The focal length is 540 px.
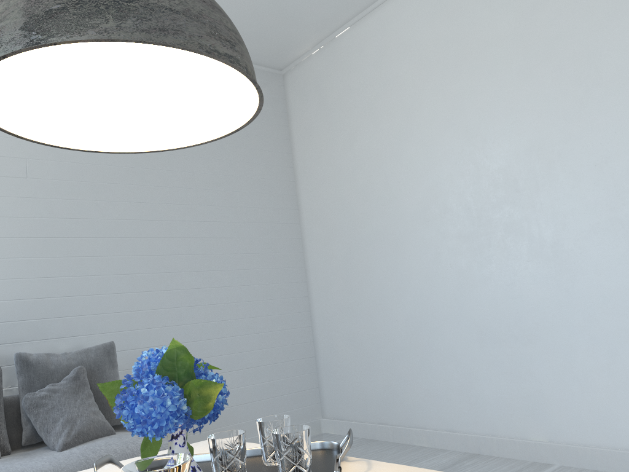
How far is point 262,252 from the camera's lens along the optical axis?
518cm

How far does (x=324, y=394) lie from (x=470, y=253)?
2149 millimetres

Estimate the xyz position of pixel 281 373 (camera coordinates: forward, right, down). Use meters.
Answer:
(5.08, -0.31, 1.19)

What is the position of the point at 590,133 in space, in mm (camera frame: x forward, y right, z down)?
(3291, 1669, -678)

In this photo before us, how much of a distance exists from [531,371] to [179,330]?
8.91 ft

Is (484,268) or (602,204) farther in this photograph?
(484,268)

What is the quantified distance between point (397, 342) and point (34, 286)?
2.80 meters

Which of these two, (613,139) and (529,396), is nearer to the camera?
(613,139)

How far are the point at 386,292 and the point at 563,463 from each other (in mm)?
1808

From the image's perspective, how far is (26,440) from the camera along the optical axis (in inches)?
127

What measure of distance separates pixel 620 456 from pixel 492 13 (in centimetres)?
296

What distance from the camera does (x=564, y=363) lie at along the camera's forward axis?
3424mm

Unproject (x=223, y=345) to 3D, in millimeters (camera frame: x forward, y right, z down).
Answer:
(4756, -791, 866)

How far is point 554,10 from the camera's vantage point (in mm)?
3460

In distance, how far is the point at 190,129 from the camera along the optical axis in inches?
58.2

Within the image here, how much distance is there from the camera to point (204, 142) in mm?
1463

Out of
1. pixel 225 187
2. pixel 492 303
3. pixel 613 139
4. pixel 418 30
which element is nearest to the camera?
pixel 613 139

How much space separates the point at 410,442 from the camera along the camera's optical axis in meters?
4.38

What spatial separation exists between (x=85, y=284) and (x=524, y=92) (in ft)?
11.3

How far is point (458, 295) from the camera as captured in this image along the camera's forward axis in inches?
159

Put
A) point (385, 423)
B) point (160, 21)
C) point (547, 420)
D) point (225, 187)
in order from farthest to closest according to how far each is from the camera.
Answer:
point (225, 187), point (385, 423), point (547, 420), point (160, 21)

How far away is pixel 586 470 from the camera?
3.27 metres
